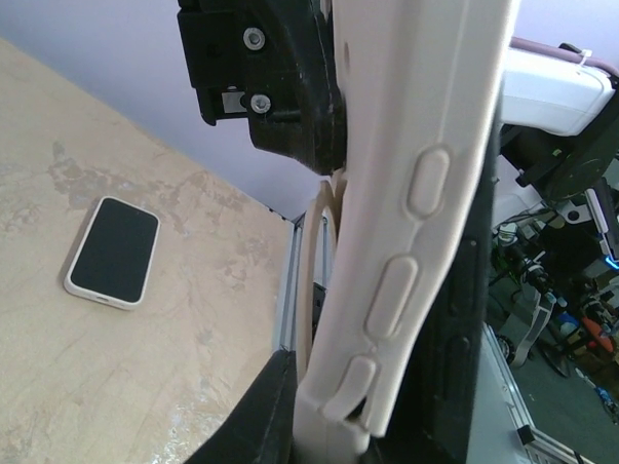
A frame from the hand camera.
The z-distance from the camera to the point at x=153, y=65 is 67.2 centimeters.
The point at x=551, y=336 lies at roughly 305.9 centimeters from the camera.
In this image, the depth of the point at x=421, y=376 is roughly 6.1 centimeters.
The direct distance between the point at x=134, y=242 and the point at x=80, y=461 works out to 23.3 centimeters.
The extra depth of the point at x=140, y=416 over the point at x=80, y=461 is 4.9 centimeters.
